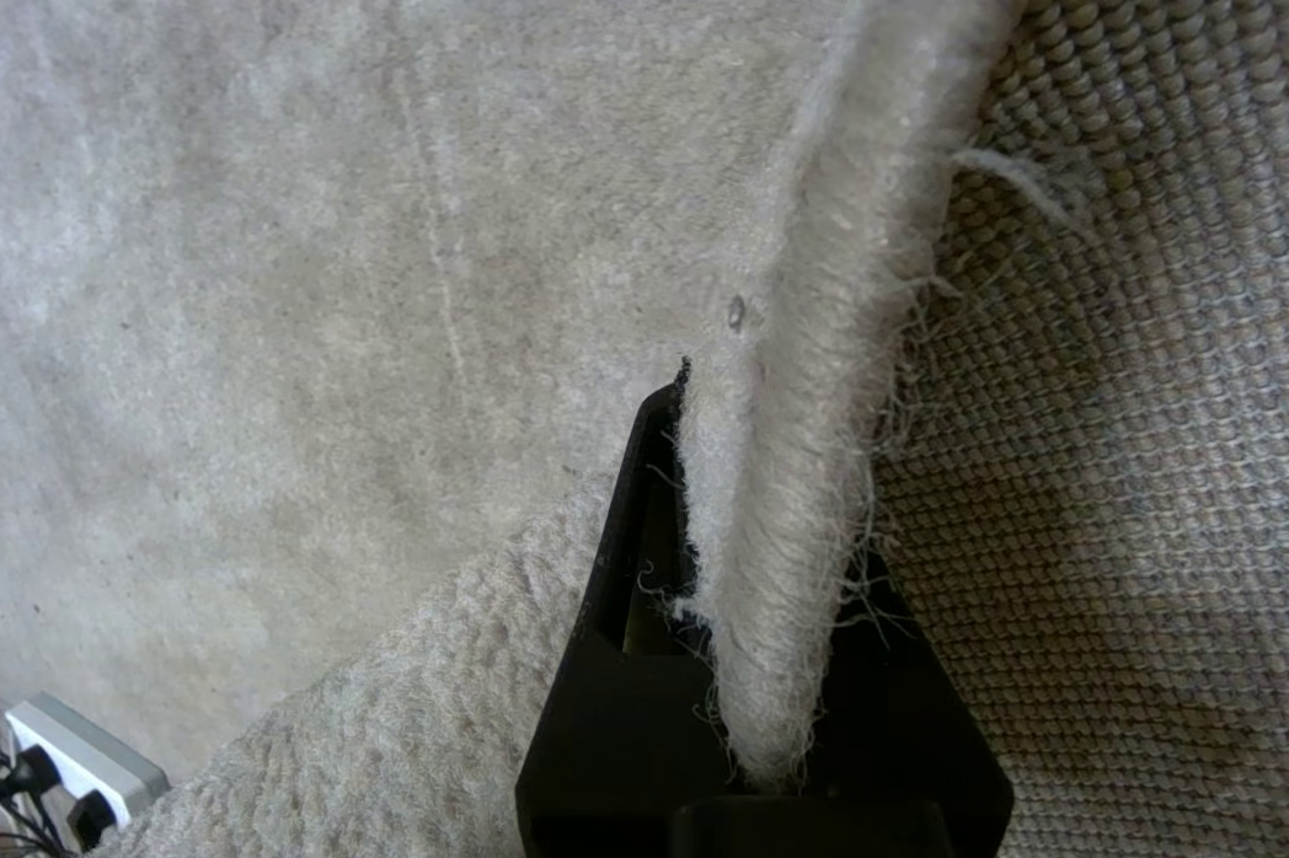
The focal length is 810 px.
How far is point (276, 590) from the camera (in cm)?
44.0
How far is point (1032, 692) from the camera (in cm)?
19.8
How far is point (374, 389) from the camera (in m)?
0.334
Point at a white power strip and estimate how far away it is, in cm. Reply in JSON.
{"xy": [96, 763], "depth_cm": 67.2}
